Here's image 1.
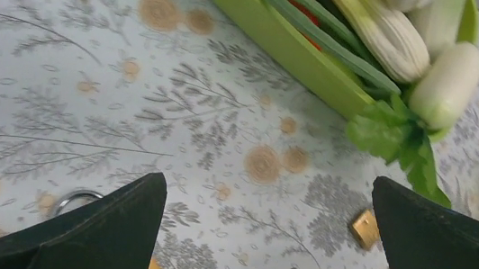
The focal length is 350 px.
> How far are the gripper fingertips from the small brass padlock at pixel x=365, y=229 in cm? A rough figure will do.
Distance is 29 centimetres.
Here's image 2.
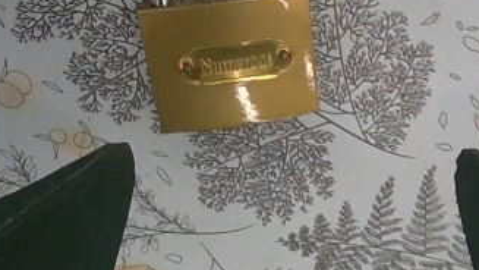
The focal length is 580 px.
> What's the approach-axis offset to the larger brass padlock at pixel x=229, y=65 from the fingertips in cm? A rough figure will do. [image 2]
Looks like 5 centimetres.
